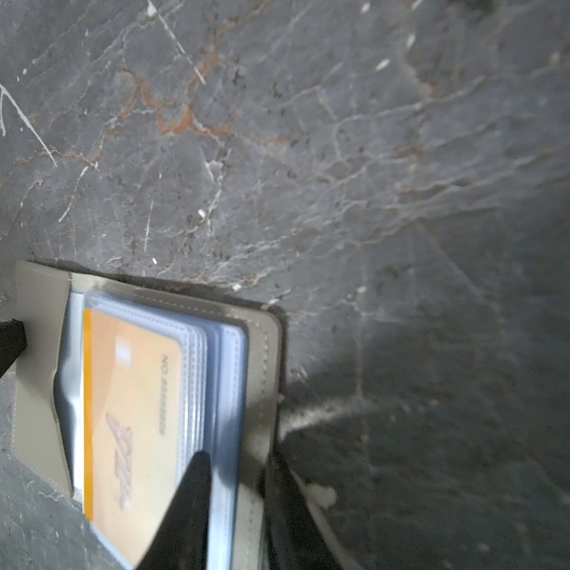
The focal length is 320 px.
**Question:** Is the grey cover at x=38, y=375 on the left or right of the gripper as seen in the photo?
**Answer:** left

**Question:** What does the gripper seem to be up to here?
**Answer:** Handling a small wallet

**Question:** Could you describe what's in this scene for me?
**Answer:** A greyish-taupe card holder with clear plastic sleeves lies on a dark grey, marble-like surface with pale veins and rusty streaks. A pale orange card with a brighter stripe along one edge shows through the sleeves. Dark gripper tips reach in from the bottom and the left edge.

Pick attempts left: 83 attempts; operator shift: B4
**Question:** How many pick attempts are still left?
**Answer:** 83 attempts

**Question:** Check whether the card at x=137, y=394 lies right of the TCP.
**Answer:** Nope.

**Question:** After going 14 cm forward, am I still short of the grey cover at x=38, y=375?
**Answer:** Nope.

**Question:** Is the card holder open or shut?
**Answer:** The card holder is lying open.

